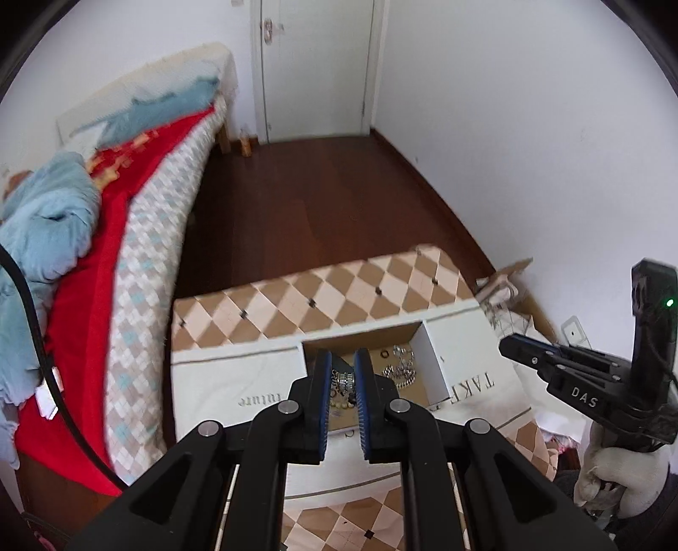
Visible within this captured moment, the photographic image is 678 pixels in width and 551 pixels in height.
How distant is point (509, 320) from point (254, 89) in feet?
6.75

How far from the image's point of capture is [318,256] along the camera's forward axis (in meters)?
1.10

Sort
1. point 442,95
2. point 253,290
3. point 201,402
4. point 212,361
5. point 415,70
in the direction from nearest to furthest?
point 201,402
point 212,361
point 253,290
point 442,95
point 415,70

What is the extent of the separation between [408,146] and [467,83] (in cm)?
70.9

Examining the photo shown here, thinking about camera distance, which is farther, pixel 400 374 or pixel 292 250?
pixel 292 250

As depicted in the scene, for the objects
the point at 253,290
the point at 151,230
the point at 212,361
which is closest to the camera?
the point at 212,361

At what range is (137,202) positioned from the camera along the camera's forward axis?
1.782 ft

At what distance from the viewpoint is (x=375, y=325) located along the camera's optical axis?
1.382 ft

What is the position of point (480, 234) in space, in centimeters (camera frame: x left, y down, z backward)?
(-64.8, -24.6, -106.9)

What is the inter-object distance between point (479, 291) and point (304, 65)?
72.62 inches

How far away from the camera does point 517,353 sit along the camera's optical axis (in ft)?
0.55

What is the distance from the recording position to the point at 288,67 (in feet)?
4.34

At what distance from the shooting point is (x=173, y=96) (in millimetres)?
1067

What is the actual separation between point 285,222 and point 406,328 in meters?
1.00

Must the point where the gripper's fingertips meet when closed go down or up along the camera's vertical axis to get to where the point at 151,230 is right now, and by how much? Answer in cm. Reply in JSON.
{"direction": "up", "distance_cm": 17.8}

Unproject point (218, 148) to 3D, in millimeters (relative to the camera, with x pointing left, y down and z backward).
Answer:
(975, -1106, -1690)

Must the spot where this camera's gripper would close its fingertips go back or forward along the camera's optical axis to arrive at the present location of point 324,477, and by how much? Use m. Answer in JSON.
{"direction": "forward", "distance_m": 0.148}

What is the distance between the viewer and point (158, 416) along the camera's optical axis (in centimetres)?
32.9

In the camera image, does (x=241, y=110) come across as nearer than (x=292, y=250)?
No

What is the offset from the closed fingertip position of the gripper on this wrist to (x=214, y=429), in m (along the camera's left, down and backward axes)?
(0.036, 0.006, 0.070)

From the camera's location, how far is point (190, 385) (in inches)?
13.24

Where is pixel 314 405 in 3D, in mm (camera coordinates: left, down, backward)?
(9, 38, -78)

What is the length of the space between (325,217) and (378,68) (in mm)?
1400

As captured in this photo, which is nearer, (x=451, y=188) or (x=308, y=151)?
(x=451, y=188)

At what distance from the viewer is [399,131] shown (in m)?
1.55

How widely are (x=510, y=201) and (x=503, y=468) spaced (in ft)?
3.54

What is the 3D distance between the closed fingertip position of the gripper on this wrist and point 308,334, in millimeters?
283
